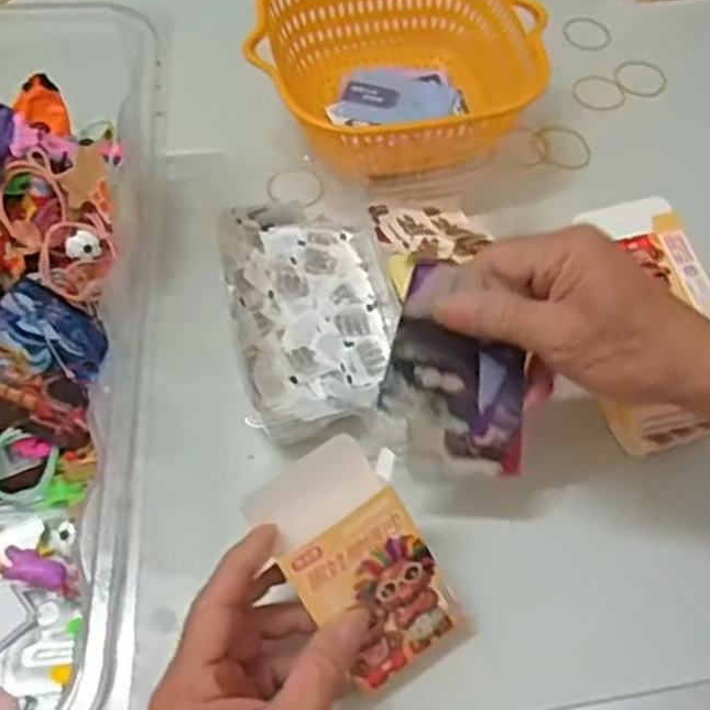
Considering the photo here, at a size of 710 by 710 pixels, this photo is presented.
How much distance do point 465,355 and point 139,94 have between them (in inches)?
10.19

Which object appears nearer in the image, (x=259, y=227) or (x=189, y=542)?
(x=189, y=542)

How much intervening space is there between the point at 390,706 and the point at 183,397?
21.1 centimetres

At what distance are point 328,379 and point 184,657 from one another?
7.83 inches

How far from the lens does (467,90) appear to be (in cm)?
68.6

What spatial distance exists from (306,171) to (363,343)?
16.4 cm

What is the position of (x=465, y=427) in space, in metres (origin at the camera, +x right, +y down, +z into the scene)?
(0.059, 0.039, 0.432)

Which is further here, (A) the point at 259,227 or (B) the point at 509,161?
(B) the point at 509,161

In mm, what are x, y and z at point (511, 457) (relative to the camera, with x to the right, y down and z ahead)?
(85, 55, 437)

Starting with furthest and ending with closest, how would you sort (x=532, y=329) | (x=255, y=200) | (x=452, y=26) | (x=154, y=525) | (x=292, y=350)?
1. (x=452, y=26)
2. (x=255, y=200)
3. (x=292, y=350)
4. (x=154, y=525)
5. (x=532, y=329)

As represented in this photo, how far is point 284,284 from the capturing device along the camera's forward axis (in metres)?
0.542

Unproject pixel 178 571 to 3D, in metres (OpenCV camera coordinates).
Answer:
(-0.099, 0.122, 0.467)

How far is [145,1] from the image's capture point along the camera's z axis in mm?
763

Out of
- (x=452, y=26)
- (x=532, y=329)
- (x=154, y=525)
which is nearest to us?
(x=532, y=329)

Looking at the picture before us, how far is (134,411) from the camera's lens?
0.372 metres

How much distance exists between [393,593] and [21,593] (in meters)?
0.203

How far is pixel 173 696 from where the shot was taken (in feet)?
1.184

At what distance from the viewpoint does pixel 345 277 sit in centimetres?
56.0

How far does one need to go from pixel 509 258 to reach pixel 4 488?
31.5 cm

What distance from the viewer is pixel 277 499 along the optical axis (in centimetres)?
40.4

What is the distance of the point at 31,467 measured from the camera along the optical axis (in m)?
0.483

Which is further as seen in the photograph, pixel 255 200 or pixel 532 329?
pixel 255 200

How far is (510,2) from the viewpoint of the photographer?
2.026 feet
